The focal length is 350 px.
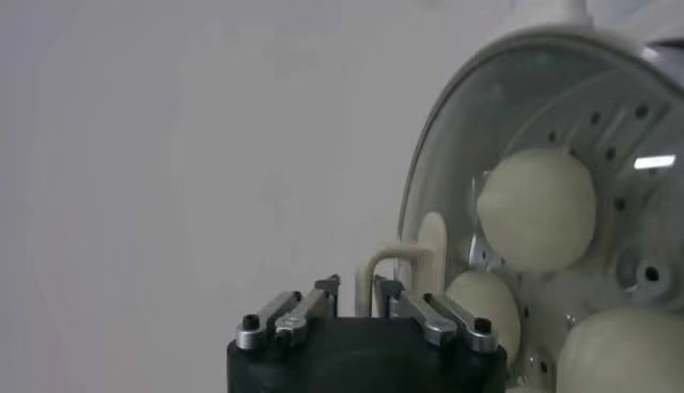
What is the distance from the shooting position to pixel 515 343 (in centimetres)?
24.1

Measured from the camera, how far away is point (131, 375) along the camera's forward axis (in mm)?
476

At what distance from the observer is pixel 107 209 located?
467 mm

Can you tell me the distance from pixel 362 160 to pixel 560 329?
32.9 cm

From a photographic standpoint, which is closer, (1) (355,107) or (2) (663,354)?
(2) (663,354)

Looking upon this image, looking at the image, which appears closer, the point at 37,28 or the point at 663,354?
the point at 663,354

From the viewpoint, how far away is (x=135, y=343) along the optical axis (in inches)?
18.76

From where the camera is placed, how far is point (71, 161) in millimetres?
460

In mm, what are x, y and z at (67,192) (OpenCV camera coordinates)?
(-366, -7, 461)

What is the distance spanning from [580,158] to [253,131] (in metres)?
0.39

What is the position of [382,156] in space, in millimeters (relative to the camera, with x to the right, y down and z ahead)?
(55, -59, 504)

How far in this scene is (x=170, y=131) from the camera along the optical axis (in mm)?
471

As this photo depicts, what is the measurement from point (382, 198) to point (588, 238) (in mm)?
319

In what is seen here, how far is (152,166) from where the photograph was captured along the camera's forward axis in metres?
0.47

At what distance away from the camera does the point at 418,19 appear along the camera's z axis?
49.5 cm

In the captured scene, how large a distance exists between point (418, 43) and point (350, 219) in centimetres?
26.8

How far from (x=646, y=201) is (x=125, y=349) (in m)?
0.58

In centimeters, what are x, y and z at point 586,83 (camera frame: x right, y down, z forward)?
(14.4, -6.8, 20.6)

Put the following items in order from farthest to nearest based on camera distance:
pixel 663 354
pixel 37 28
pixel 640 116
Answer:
pixel 37 28, pixel 640 116, pixel 663 354

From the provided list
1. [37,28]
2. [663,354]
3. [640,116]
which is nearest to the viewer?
[663,354]

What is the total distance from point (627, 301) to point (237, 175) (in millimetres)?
435

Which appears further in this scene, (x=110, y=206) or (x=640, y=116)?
(x=110, y=206)

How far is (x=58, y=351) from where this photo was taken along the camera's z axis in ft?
1.53
